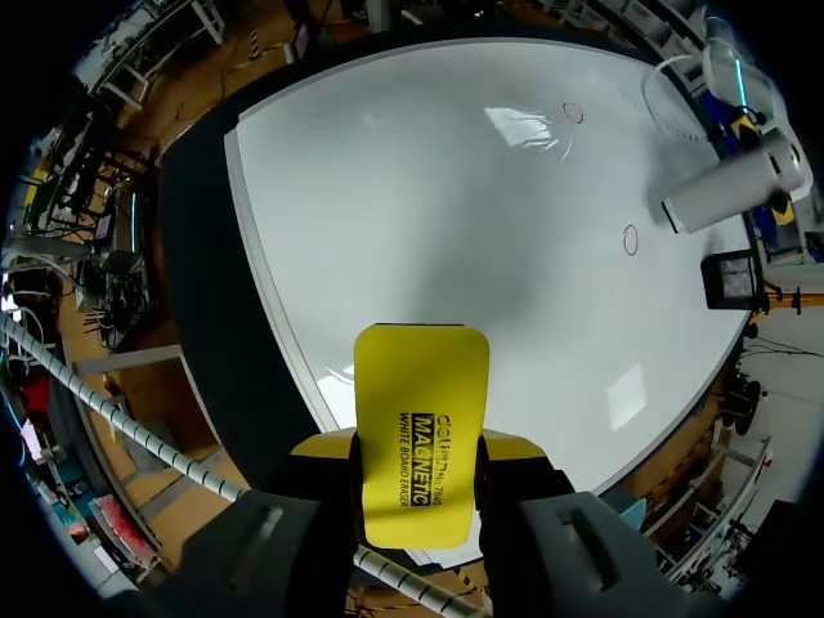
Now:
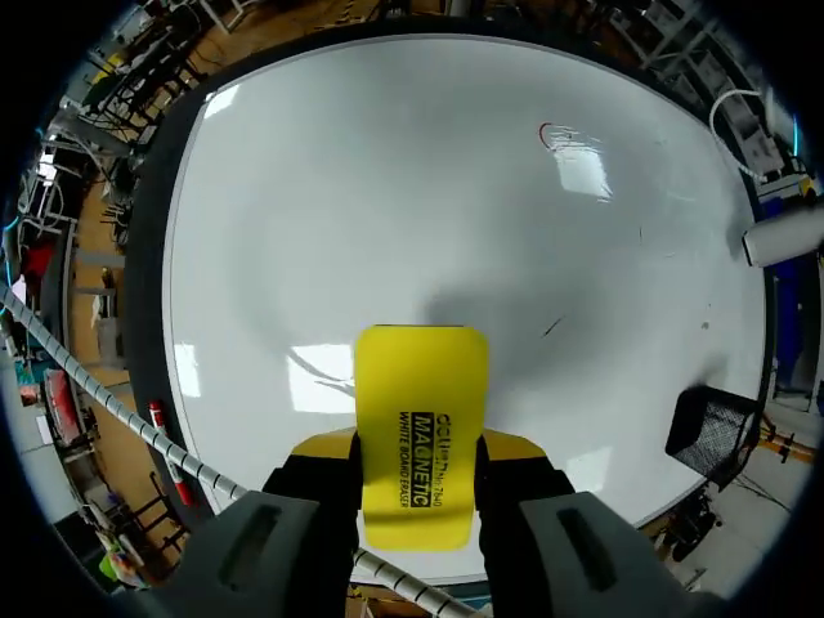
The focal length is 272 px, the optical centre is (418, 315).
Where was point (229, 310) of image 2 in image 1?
[397, 307]
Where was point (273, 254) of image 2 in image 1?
[431, 239]
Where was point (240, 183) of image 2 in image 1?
[349, 187]
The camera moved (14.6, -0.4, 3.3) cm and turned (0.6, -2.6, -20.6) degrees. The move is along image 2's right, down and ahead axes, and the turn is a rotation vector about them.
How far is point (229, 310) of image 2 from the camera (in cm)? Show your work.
Same point in image 1: (397, 307)
Lens distortion: too large to triangulate
Depth by eye: about 17.8 cm
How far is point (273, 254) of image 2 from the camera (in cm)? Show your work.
Same point in image 1: (431, 239)
Lens distortion: too large to triangulate
Depth by eye: about 17.7 cm
